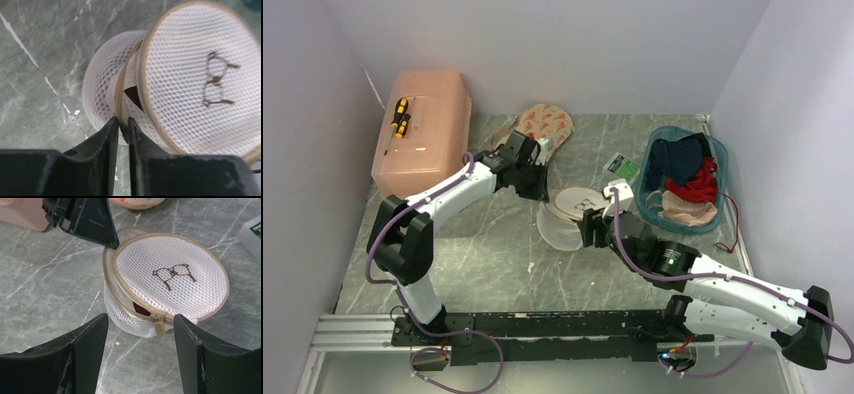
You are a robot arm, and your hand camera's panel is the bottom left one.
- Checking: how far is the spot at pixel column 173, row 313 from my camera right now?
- 19.8cm
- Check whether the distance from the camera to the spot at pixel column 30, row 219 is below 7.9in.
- no
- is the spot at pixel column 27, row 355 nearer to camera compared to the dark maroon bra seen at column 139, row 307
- yes
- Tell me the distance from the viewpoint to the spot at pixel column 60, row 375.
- 7.1cm
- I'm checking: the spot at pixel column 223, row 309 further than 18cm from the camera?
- yes
